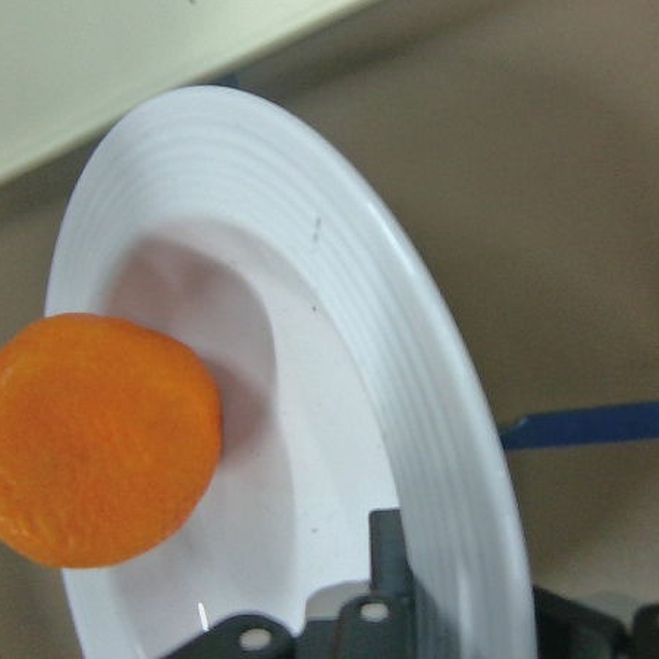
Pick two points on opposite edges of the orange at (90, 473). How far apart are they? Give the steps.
Actual size ~ 6.6 cm
Opposite edges: (90, 314), (90, 565)
Size in pixels = 565 - 314 = 251 px
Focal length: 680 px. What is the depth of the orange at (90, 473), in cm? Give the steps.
Depth = focal length * actual size / size in pixels = 680 * 6.6 / 251 = 17.9 cm
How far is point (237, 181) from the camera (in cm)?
14.9
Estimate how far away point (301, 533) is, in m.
0.189
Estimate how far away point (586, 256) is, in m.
0.181
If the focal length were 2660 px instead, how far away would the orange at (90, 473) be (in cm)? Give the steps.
Depth = focal length * actual size / size in pixels = 2660 * 6.6 / 251 = 69.9 cm
